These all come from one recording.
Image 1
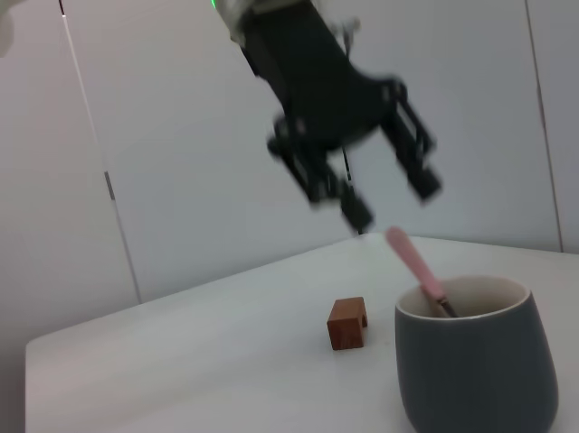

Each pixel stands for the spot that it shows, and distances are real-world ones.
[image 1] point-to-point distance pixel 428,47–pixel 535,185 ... 244 millimeters
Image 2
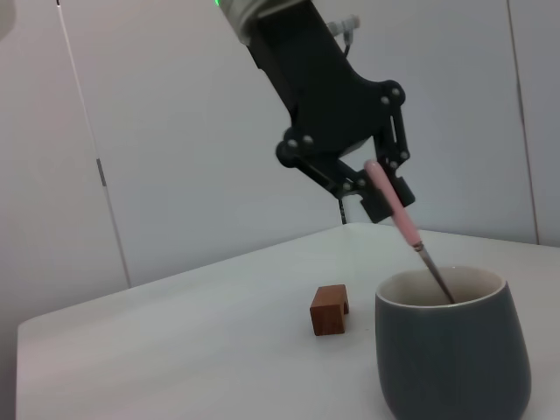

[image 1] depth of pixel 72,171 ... 843 millimeters
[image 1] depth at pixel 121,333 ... 720 millimeters
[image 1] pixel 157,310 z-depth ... 799 millimeters
